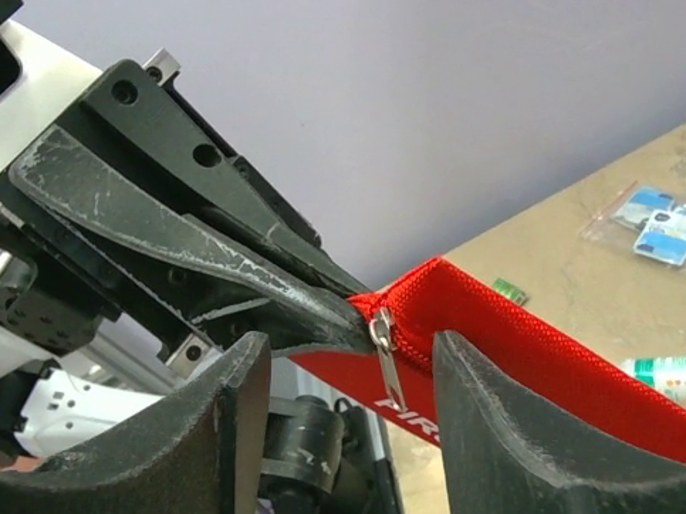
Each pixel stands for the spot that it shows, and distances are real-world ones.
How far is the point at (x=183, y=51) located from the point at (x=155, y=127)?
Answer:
Approx. 44 cm
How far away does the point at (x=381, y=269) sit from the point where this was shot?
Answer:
Approx. 79 cm
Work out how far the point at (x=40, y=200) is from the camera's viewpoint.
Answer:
Approx. 19 cm
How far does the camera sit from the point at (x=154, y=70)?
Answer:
Approx. 22 cm
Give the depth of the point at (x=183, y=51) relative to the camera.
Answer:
Approx. 60 cm
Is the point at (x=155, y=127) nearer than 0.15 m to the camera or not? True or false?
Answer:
False
